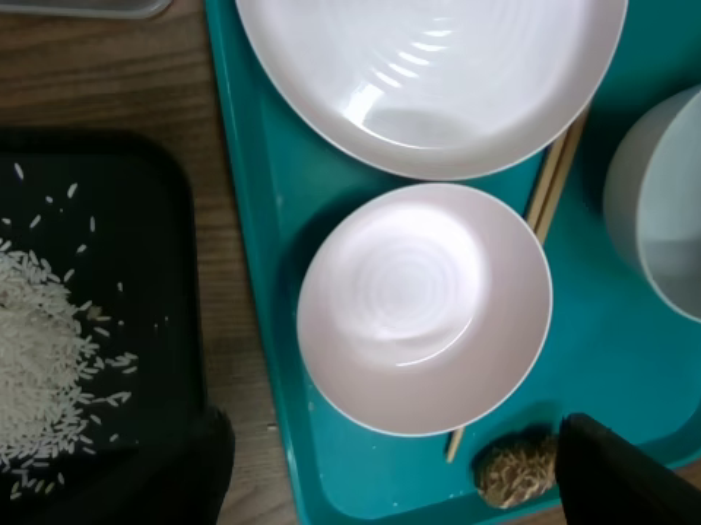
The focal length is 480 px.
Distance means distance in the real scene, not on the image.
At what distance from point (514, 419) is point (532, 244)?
0.133 m

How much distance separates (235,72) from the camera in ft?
0.692

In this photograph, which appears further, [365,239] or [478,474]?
[478,474]

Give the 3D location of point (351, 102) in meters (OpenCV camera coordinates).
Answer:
(0.001, -0.075, 0.225)

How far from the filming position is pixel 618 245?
23.7cm

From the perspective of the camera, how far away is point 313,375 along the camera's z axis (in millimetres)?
209

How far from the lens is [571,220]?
0.262m

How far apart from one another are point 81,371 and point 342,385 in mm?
124

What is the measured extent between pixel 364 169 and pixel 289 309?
0.080 metres

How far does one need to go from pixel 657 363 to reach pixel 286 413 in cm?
24.3

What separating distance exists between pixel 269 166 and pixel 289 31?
6.1cm

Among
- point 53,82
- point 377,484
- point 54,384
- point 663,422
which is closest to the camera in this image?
point 53,82

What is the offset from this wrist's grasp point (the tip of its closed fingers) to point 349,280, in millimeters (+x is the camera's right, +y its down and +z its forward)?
(-8, -25, 143)

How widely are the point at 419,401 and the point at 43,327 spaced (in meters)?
0.179

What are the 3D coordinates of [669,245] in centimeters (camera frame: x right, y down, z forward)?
(18.6, -1.0, 25.8)

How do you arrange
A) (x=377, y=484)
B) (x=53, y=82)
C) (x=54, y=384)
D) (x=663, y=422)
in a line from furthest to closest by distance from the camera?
(x=663, y=422) > (x=377, y=484) > (x=54, y=384) > (x=53, y=82)

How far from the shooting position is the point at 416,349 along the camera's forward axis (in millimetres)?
257

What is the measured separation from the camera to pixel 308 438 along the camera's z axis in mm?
264

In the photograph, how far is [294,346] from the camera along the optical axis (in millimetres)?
250

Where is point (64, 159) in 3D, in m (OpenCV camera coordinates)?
(-0.123, -0.045, 0.217)

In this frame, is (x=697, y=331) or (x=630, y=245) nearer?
(x=630, y=245)

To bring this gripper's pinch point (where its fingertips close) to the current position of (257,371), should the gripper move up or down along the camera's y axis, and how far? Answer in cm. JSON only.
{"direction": "down", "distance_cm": 2.3}

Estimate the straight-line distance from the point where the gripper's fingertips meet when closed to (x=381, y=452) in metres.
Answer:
0.198

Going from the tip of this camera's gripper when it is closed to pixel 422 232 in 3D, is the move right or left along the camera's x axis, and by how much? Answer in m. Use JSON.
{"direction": "right", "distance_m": 0.028}

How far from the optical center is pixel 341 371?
231 millimetres

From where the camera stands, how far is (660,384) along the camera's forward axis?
0.302m

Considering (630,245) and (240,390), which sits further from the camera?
(240,390)
